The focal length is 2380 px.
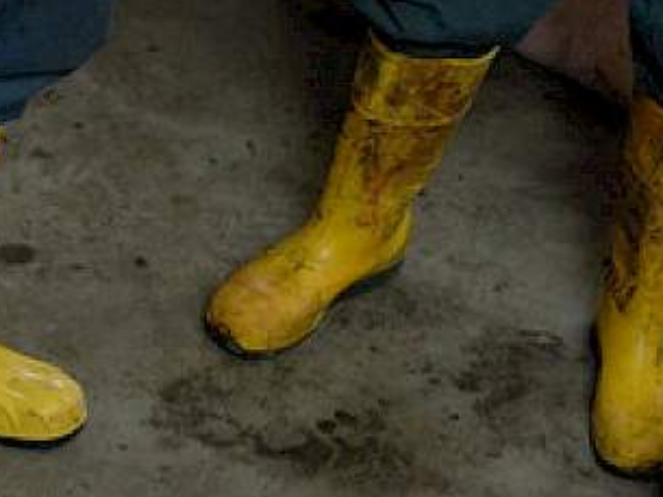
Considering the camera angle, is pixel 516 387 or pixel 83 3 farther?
pixel 516 387

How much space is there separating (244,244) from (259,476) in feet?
1.62

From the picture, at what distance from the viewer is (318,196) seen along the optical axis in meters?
3.54

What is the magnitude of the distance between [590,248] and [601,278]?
0.08m

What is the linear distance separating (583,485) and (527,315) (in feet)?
1.17

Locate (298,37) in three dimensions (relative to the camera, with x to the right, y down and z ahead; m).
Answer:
(-0.05, -0.35, 3.92)

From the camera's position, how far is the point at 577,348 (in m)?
3.38

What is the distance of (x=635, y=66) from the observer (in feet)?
10.1

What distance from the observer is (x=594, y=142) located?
3849mm

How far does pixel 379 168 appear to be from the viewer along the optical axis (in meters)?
3.22

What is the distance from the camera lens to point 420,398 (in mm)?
3234

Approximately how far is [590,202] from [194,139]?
621 millimetres

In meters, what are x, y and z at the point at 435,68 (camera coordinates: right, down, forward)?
(0.14, -0.23, 3.09)

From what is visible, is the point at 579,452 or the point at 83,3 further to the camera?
the point at 579,452

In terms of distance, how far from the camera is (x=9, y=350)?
3041 mm

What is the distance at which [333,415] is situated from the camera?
3165mm

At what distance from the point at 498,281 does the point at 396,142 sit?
0.39m

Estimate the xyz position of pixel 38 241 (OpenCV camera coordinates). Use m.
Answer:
(-0.40, -0.01, 3.34)

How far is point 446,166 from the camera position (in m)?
3.72

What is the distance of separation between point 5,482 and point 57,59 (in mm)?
578
